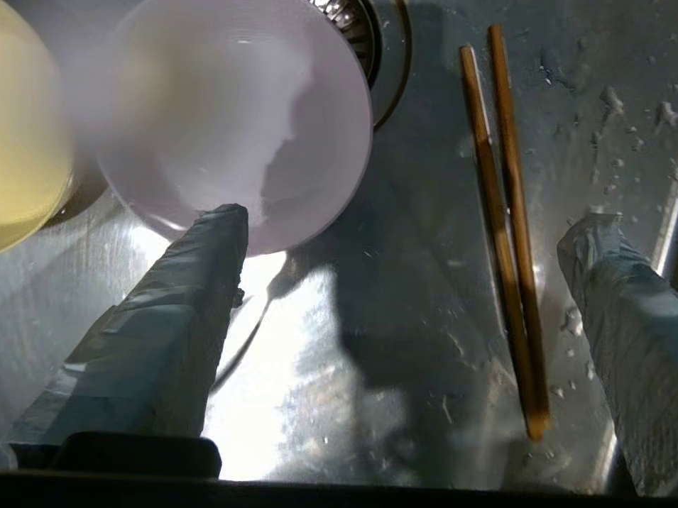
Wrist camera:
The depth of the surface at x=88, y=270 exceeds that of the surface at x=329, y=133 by 37 millimeters.
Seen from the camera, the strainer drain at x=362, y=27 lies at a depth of 238 millimeters.
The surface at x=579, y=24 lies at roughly 237 millimeters from the camera.
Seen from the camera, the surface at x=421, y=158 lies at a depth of 253 millimeters.
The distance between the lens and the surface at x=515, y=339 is 273 millimeters.
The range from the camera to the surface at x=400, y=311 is 267 millimeters.
